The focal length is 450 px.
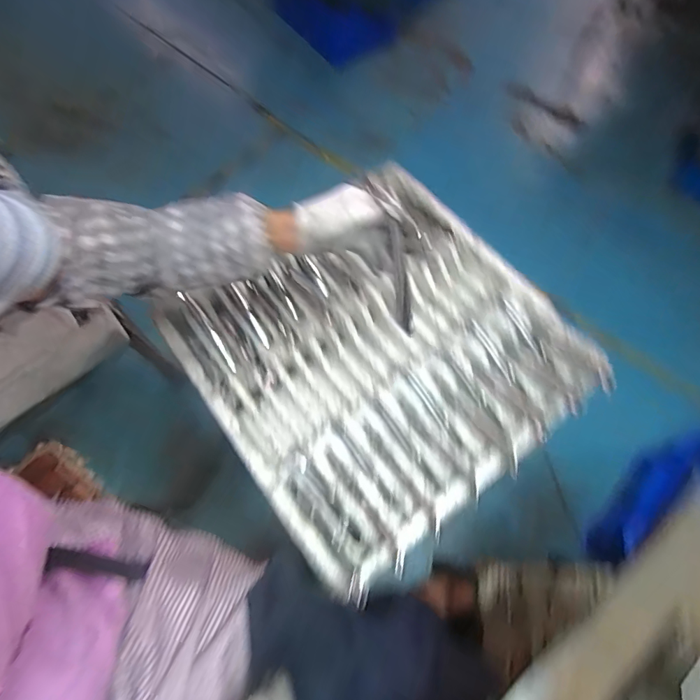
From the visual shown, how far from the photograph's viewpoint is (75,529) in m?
0.43

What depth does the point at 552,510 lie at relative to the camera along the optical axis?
3.823 ft

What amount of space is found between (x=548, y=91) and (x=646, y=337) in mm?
1249

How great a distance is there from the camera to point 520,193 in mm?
2061

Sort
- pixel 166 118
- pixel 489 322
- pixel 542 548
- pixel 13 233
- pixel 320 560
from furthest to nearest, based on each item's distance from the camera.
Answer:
pixel 166 118, pixel 542 548, pixel 489 322, pixel 320 560, pixel 13 233

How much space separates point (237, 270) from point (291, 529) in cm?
36.8

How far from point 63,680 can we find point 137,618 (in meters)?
0.07

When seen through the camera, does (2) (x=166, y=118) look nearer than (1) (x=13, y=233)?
No

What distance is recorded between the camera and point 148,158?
2106 mm

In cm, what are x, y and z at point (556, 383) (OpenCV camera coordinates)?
(32.7, 5.4, 70.5)

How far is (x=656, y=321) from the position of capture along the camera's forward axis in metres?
1.99

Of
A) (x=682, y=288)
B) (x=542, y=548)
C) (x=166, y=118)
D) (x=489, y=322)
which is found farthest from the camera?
(x=166, y=118)

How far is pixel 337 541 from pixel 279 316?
1.214 feet

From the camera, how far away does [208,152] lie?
6.828 ft

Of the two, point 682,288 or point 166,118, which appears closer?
point 682,288

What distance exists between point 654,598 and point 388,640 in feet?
0.95

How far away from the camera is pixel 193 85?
204.3cm

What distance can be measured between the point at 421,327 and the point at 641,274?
1714 millimetres

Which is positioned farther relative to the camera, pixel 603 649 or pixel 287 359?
pixel 287 359

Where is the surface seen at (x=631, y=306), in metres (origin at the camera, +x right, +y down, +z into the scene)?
(1.283, -0.199, 2.026)

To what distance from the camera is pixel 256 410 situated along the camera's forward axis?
0.73 meters

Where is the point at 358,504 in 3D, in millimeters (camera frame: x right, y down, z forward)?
(13, 226, 654)

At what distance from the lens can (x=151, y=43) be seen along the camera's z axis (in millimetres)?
2252
